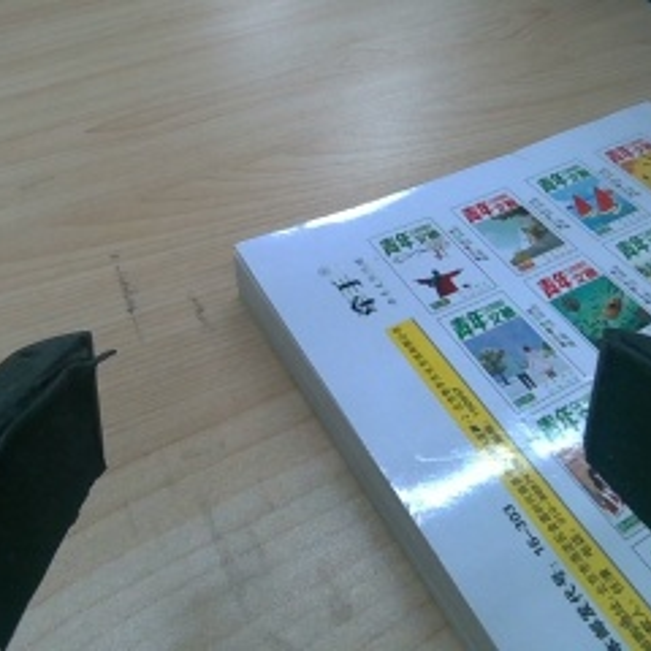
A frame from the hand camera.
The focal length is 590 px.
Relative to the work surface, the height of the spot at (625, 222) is 0.7 inches.
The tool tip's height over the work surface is 2.3 inches.
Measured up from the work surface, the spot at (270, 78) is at 0.0 inches.
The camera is 6.1 inches above the work surface.
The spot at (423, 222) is 0.7 inches above the work surface.
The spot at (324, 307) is 0.8 inches above the work surface.
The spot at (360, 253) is 0.8 inches above the work surface.
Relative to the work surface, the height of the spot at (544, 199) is 0.7 inches.
